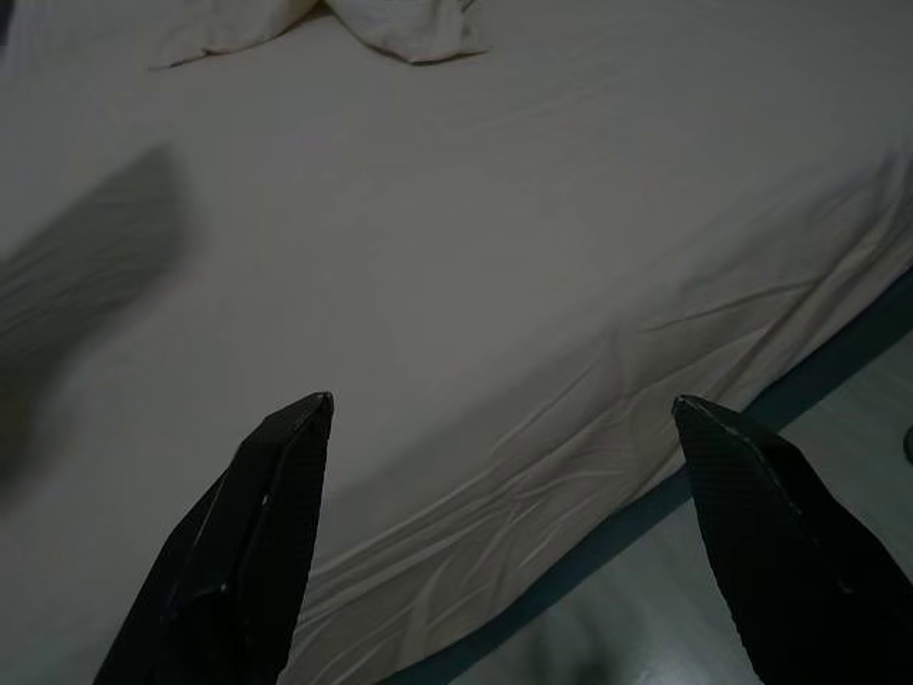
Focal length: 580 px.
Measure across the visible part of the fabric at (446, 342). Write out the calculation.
Real span ≈ 55.1 cm
Edges: (84, 342), (820, 342)
Apparent span = 820 - 84 = 736 px
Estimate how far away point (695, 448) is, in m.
0.105
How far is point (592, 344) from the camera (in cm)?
33.6
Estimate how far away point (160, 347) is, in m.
0.382
